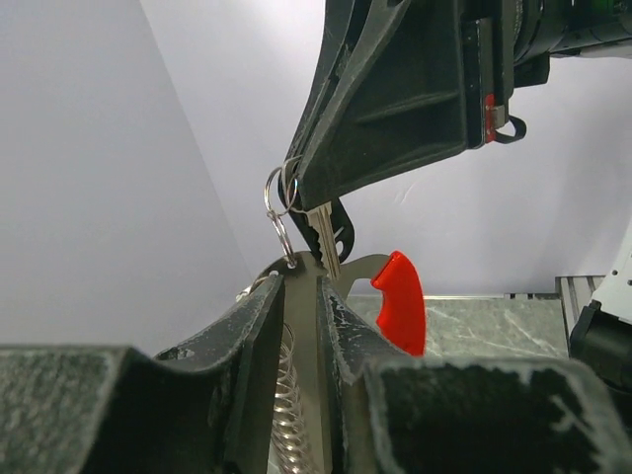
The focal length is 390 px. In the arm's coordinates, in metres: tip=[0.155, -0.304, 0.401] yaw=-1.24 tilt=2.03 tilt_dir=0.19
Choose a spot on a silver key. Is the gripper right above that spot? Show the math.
Silver key: pixel (319, 219)
Going straight down, the gripper lands at: (318, 288)
Gap right in the picture ≈ 0.007 m
Gap up in the picture ≈ 0.006 m
Picture right, in the arm's axes = (cos(yaw), sin(yaw)) = (cos(-1.24), sin(-1.24)) = (0.325, -0.946)
Picture up, in the arm's axes = (-sin(yaw), cos(yaw)) = (0.946, 0.325)
Move = gap right × picture right + gap up × picture up = 0.007 × (0.325, -0.946) + 0.006 × (0.946, 0.325) = (0.008, -0.005) m
Target = tip + move = (0.155, -0.304) + (0.008, -0.005) = (0.163, -0.309) m
Distance to move = √(0.008² + (-0.005)²) = 0.009 m
Lined up (within 0.02 m)? 0.009 < 0.02, so yes
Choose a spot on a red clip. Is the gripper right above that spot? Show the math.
Red clip: pixel (402, 315)
Going straight down, the gripper lands at: (318, 288)
Gap right in the picture ≈ 0.030 m
Gap up in the picture ≈ 0.028 m (measured parallel to the ground, though from here the point appears below the landing spot)
Picture right, in the arm's axes = (cos(yaw), sin(yaw)) = (cos(-1.24), sin(-1.24)) = (0.325, -0.946)
Picture up, in the arm's axes = (-sin(yaw), cos(yaw)) = (0.946, 0.325)
Move = gap right × picture right + gap up × picture up = 0.030 × (0.325, -0.946) + 0.028 × (0.946, 0.325) = (0.036, -0.019) m
Target = tip + move = (0.155, -0.304) + (0.036, -0.019) = (0.191, -0.323) m
Distance to move = √(0.036² + (-0.019)²) = 0.041 m
Lined up (within 0.02 m)? 0.041 ≥ 0.02, so no
